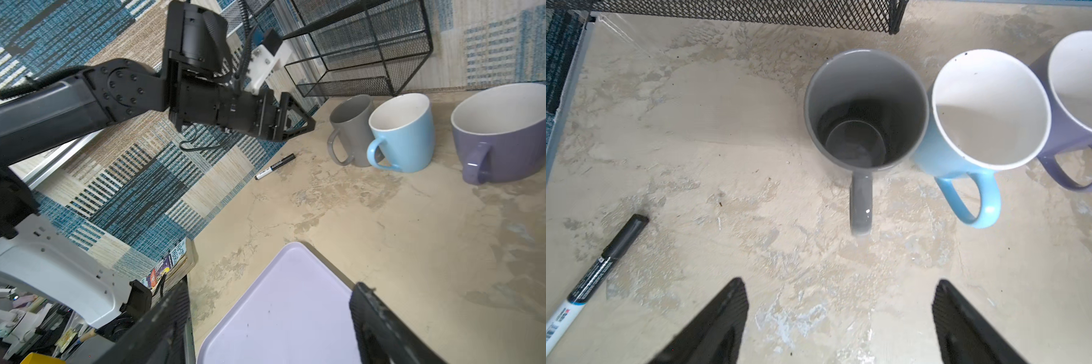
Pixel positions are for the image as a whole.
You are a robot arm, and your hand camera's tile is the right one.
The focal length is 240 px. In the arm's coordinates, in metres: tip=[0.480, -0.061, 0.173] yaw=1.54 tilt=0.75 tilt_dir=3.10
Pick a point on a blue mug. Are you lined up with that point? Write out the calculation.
Blue mug: pixel (991, 110)
Where the gripper would land if it went straight down: (838, 256)
Error right in the picture ~ 0.133 m
Error up in the picture ~ 0.115 m
Picture right, in the arm's axes = (cos(yaw), sin(yaw)) = (cos(1.54), sin(1.54)) = (0.031, 1.000)
Picture up, in the arm's axes = (-sin(yaw), cos(yaw)) = (-1.000, 0.031)
Move = error right * picture right + error up * picture up = 0.133 * (0.031, 1.000) + 0.115 * (-1.000, 0.031) = (-0.111, 0.137) m
New position = tip + move = (0.480, -0.061) + (-0.111, 0.137) = (0.369, 0.076) m
Distance to move = sqrt((-0.111)**2 + 0.137**2) = 0.176 m
Lined up (within 0.02 m)? 0.176 >= 0.02, so no
